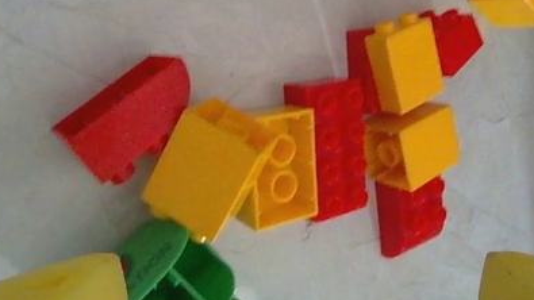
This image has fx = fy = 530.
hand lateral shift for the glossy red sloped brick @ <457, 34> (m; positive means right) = 0.08
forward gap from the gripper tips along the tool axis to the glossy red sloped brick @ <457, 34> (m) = 0.19
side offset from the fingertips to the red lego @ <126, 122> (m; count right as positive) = -0.06
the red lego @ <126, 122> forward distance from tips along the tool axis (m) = 0.09
